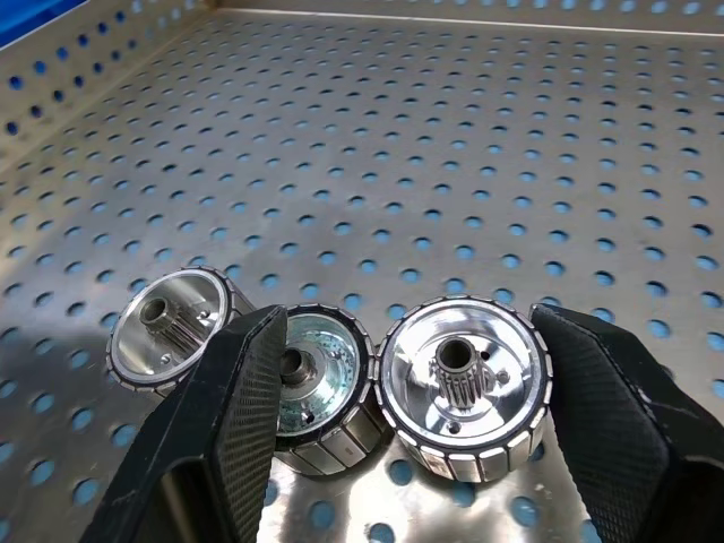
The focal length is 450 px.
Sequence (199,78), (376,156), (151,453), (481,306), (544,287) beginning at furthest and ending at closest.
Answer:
(199,78) > (376,156) > (544,287) > (481,306) > (151,453)

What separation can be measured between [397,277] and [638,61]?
18.0cm

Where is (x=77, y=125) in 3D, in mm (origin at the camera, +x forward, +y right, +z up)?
(240, -153, 84)

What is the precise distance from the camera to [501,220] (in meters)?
0.161

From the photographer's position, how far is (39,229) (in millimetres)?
190

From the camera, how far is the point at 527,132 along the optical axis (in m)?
0.192

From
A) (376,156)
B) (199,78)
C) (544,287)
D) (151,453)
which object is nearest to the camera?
(151,453)

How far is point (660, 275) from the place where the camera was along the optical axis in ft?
0.458

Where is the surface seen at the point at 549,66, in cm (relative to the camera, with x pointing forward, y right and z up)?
(22.5, 9.8, 10.8)

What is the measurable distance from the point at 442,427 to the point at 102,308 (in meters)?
0.128

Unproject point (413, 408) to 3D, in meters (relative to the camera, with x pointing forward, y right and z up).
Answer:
(0.099, 0.013, -0.029)

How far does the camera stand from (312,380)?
4.31 inches

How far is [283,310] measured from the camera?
107 millimetres

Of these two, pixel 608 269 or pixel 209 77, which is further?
pixel 209 77

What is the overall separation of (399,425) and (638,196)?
5.13 inches

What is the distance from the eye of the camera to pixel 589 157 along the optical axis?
0.583 feet

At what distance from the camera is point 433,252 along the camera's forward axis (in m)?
0.156

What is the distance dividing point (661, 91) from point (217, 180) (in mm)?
206

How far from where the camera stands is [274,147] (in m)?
0.206

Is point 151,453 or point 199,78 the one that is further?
point 199,78

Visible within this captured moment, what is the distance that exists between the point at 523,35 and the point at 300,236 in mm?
187

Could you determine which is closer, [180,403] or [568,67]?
[180,403]

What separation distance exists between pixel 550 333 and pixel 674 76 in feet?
0.609
